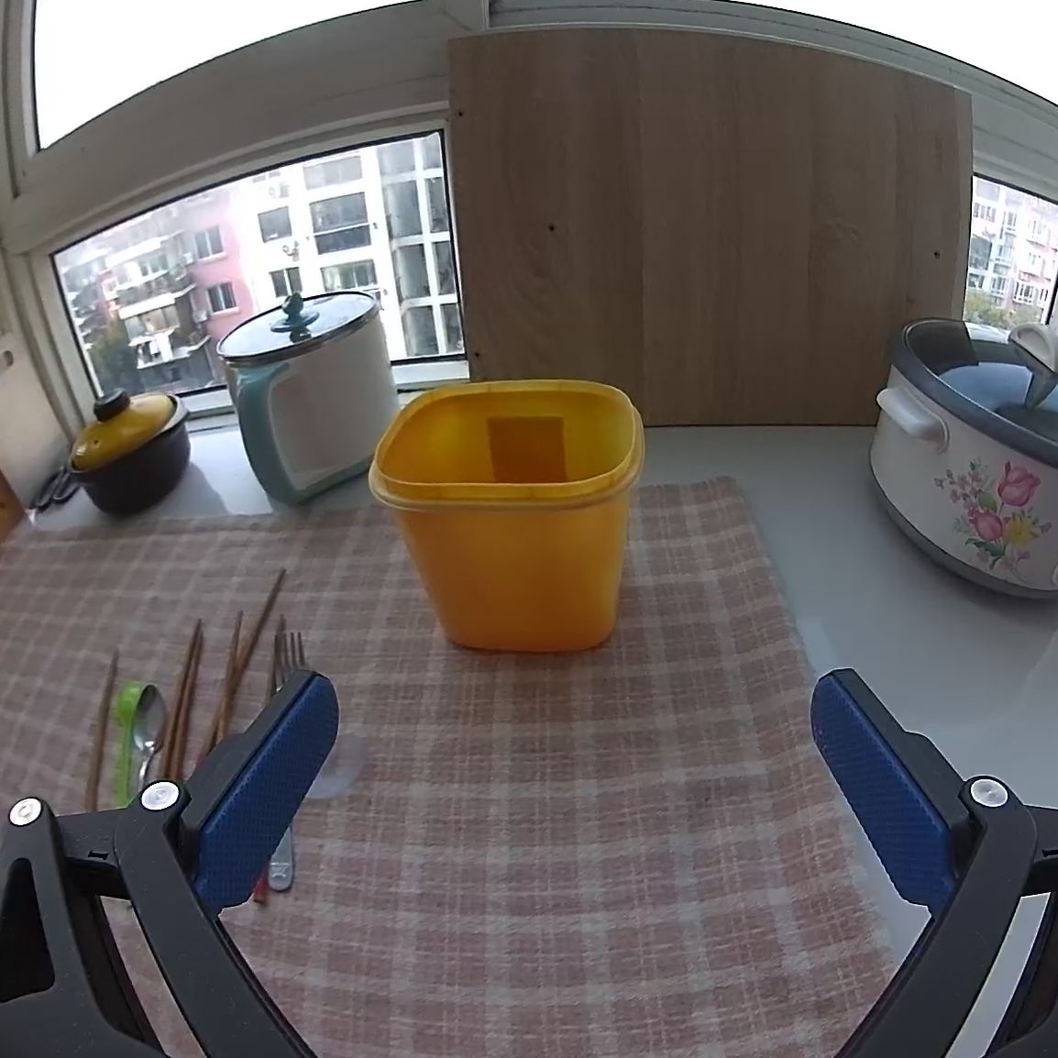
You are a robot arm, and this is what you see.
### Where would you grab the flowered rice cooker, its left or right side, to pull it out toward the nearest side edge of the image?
right

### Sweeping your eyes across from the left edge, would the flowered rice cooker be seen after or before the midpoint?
after

